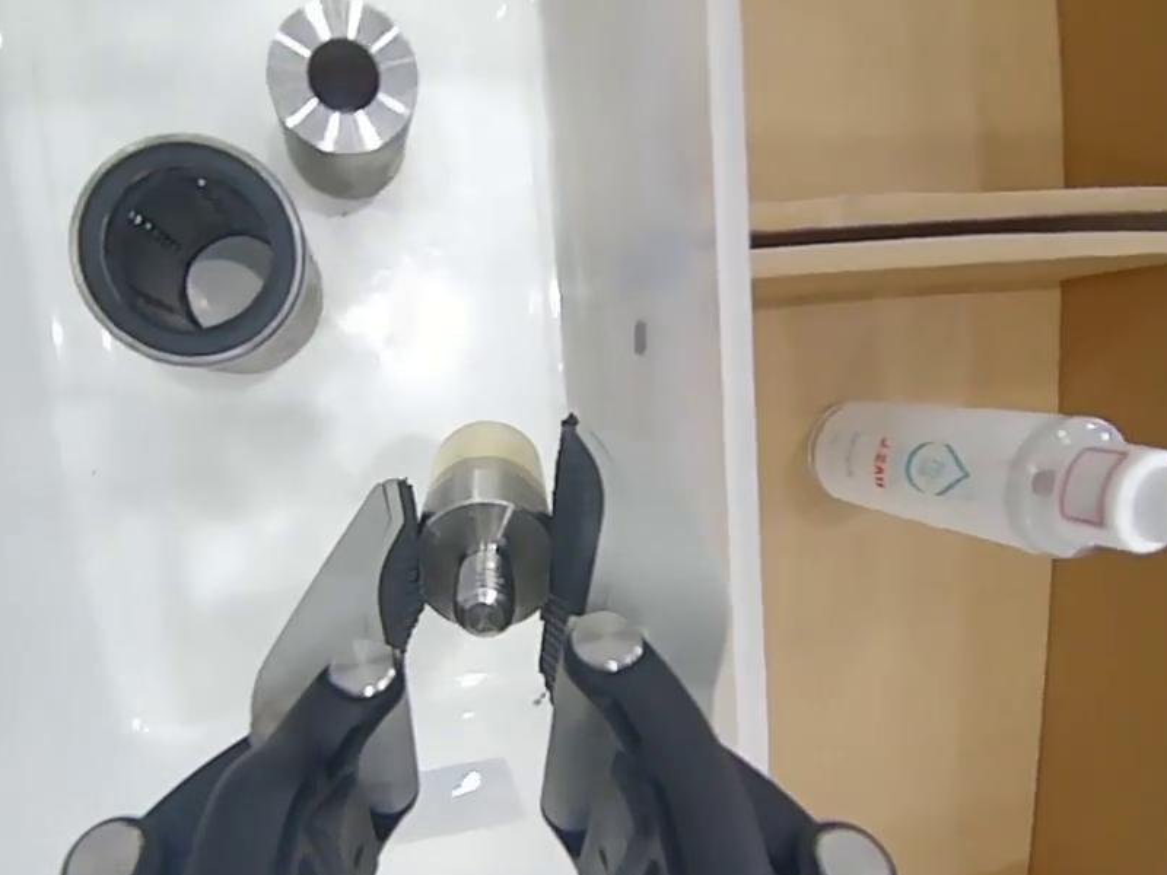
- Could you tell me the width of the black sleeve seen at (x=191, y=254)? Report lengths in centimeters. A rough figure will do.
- around 5 centimeters
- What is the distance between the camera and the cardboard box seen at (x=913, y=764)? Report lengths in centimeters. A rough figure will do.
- around 30 centimeters
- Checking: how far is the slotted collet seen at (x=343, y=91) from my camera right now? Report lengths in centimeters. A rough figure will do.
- around 18 centimeters
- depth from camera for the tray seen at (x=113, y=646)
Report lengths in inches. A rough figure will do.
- around 9 inches
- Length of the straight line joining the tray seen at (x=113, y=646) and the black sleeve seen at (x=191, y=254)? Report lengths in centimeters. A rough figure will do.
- around 13 centimeters
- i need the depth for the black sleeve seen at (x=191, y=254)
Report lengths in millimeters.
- around 212 millimeters
